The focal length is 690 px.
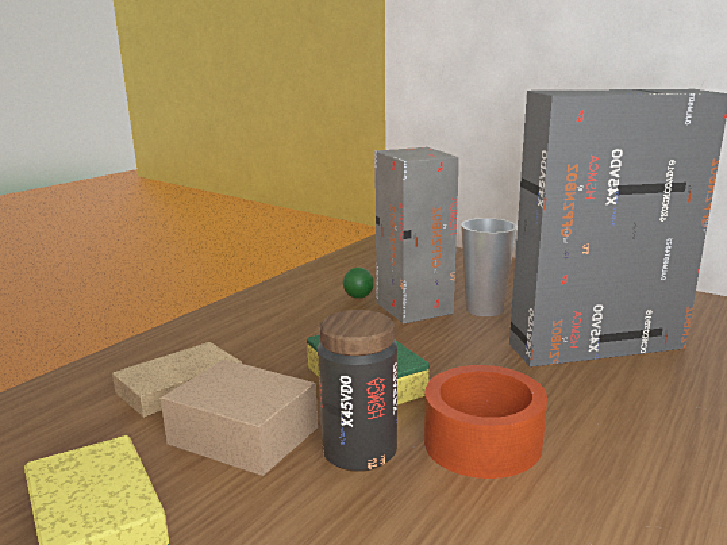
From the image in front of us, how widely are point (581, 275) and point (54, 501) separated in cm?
49.1

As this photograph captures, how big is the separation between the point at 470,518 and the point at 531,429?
3.39 inches

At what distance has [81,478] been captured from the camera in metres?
0.487

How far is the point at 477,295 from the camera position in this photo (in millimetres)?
814

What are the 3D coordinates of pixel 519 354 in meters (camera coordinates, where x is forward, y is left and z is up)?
(0.718, -0.166, -0.088)

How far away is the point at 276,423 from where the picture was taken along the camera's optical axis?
0.539m

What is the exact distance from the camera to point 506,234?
781 mm

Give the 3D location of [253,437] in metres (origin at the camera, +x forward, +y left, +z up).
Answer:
(0.526, 0.084, -0.126)

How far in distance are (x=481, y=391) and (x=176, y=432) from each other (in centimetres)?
25.9

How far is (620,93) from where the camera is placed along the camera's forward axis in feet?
2.054

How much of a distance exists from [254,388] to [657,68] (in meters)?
0.677

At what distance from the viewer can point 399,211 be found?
770 mm

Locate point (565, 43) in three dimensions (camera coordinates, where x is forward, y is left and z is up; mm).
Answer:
(948, -280, 317)

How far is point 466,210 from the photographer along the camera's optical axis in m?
1.109

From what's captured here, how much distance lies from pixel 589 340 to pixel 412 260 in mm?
216

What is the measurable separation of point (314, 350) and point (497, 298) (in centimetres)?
25.3

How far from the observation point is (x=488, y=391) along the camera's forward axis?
0.593 metres

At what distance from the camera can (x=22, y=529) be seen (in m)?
0.487
